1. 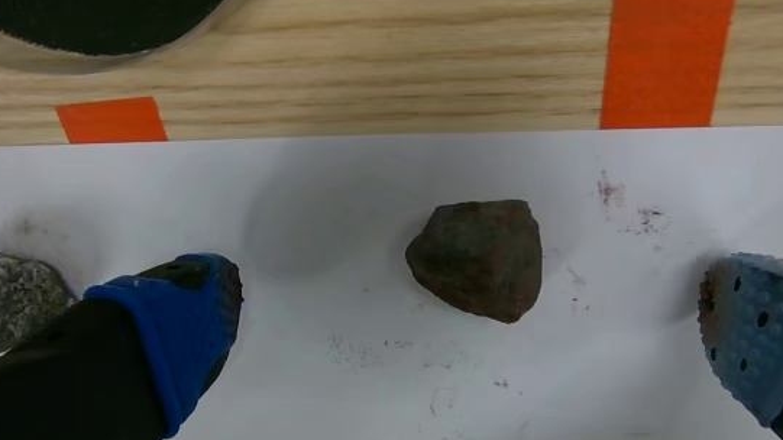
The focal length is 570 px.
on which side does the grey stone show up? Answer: left
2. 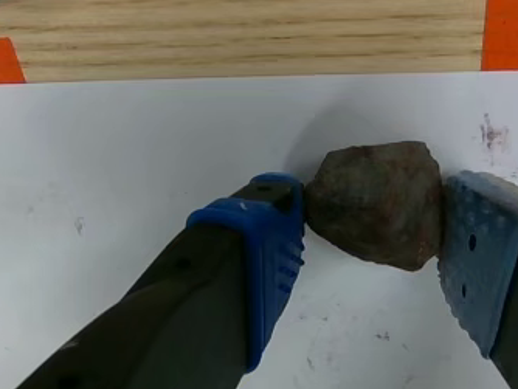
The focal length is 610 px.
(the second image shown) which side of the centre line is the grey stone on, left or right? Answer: right
